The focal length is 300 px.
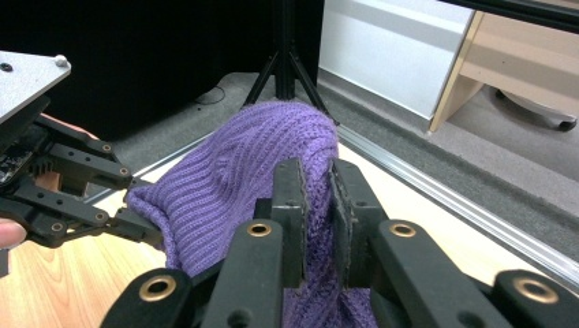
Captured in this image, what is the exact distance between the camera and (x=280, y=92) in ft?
5.146

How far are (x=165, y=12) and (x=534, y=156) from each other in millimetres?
1747

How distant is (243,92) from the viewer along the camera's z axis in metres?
1.793

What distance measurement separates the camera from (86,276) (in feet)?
1.284

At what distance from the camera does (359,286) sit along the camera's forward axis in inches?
3.28

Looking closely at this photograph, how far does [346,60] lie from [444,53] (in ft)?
1.742

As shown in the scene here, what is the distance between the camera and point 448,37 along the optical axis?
1.157 m

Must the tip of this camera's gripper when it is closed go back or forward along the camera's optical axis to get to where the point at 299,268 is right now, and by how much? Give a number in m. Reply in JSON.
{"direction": "back", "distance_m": 0.030}

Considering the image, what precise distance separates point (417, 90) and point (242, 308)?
1.516m

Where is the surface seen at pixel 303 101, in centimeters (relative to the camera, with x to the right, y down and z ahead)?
(9.0, -36.5, 171.9)

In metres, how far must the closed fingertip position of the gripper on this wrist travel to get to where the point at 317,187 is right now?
0.005

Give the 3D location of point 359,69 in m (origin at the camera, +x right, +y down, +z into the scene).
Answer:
(0.379, -0.508, 1.569)

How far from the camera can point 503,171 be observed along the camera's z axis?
1255 millimetres

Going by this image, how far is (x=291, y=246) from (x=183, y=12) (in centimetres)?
152.2

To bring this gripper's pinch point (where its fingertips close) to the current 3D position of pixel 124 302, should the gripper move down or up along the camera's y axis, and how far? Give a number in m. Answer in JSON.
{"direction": "down", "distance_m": 0.016}

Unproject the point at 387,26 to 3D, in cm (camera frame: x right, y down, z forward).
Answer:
(44.3, -62.0, 132.3)

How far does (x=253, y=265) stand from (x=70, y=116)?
1.498 meters

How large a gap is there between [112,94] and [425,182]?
140.8cm

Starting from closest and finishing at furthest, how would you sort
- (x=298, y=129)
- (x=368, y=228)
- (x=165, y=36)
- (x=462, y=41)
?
(x=368, y=228) → (x=298, y=129) → (x=462, y=41) → (x=165, y=36)

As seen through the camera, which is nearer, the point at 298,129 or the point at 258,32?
the point at 298,129

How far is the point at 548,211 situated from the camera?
1.115 meters

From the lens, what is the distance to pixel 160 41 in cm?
133.9

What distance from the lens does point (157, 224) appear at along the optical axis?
19.6cm

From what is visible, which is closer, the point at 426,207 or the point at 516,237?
the point at 426,207

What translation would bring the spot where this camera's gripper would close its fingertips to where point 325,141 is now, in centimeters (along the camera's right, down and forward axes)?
(0.7, -1.8, 1.8)

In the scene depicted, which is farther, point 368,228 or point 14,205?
point 14,205

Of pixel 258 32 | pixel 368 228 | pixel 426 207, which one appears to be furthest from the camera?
pixel 258 32
